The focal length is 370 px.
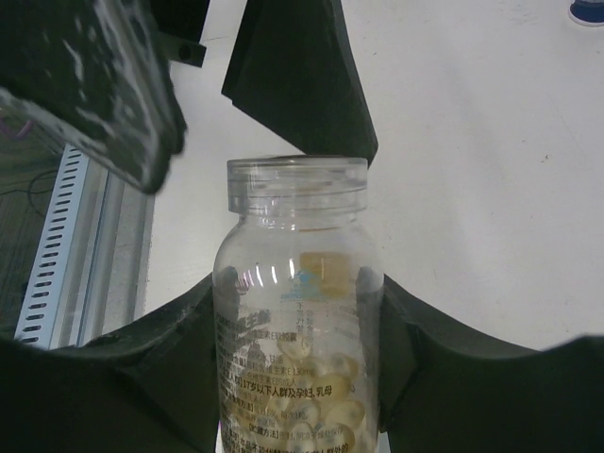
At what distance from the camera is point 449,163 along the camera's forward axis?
0.377m

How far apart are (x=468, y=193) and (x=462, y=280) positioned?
3.61 inches

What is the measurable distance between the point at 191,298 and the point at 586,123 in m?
0.451

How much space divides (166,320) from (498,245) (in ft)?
1.055

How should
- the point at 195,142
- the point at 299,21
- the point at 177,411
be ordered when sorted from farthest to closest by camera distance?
the point at 195,142
the point at 299,21
the point at 177,411

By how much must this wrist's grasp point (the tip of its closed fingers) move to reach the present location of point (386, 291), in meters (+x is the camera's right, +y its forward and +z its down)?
(0.027, -0.035, 0.002)

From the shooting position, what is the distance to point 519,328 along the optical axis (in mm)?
297

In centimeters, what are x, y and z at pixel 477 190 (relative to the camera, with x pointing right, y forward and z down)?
(17.1, 36.0, -3.8)

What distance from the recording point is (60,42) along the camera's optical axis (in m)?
0.065

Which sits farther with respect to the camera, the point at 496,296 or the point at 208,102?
the point at 208,102

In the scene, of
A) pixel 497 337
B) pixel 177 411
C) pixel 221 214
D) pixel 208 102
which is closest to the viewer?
pixel 177 411

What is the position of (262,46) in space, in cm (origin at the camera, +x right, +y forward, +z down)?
(-1.5, 13.8, -6.9)

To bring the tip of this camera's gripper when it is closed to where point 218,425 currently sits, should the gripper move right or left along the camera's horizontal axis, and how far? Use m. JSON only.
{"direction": "left", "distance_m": 0.026}

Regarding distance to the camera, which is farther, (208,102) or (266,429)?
(208,102)

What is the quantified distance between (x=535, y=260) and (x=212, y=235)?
0.985 ft

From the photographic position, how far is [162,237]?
374mm

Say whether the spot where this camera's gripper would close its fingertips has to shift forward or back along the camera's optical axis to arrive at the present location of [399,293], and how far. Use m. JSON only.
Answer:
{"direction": "back", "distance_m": 0.040}

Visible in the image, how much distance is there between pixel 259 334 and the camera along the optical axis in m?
0.091

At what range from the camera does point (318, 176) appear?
0.087 metres

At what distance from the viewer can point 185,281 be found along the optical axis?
348mm

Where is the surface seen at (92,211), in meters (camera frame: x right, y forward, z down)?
(-0.233, 0.402, -0.019)

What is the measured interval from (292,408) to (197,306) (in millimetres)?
36

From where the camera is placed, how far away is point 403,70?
1.467ft

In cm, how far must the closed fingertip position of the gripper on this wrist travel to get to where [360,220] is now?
21.9

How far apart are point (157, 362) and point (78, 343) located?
1.089ft

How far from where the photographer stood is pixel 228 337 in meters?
0.097

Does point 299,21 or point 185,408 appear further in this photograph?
point 299,21
